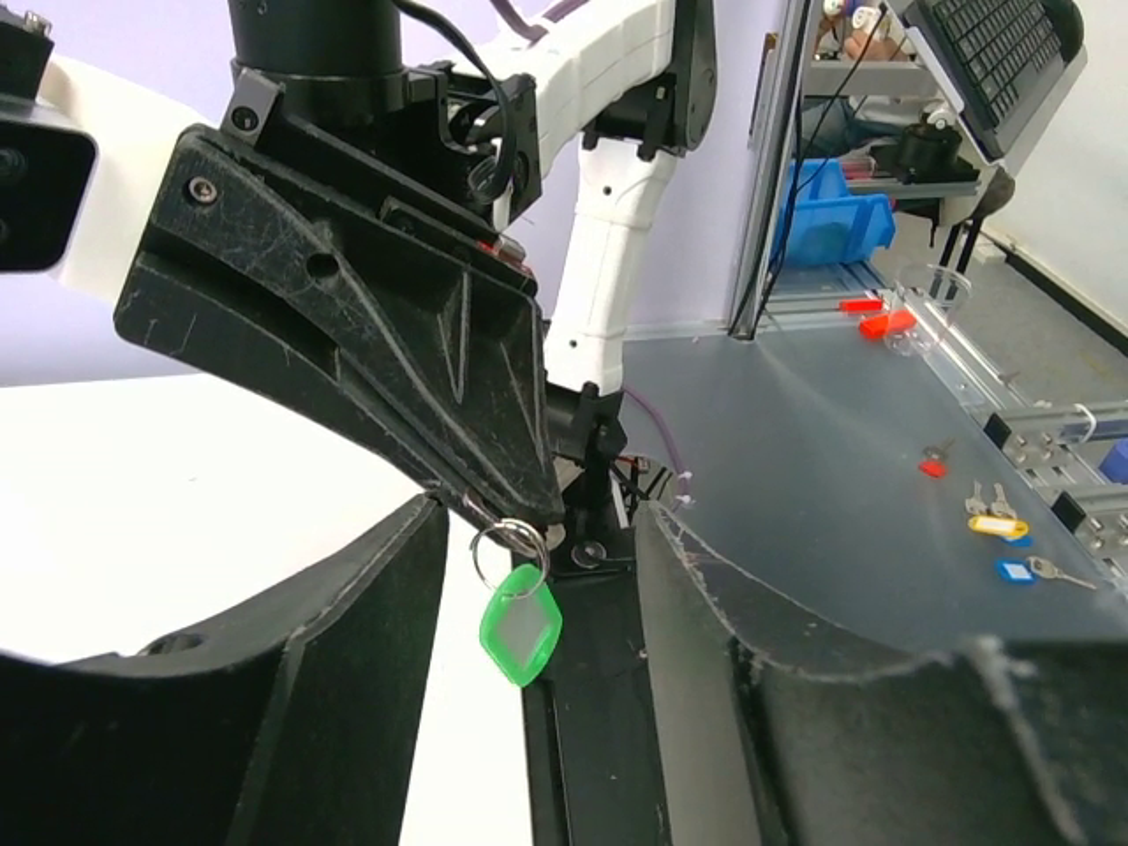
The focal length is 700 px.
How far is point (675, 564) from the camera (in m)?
0.102
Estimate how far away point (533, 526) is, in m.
0.157
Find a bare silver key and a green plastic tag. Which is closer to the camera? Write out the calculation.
Bare silver key: at (1000, 506), depth ≈ 67.3 cm
Green plastic tag: at (519, 633), depth ≈ 15.6 cm
Depths: 15.6 < 67.3
Closer: green plastic tag
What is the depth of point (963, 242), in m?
1.643
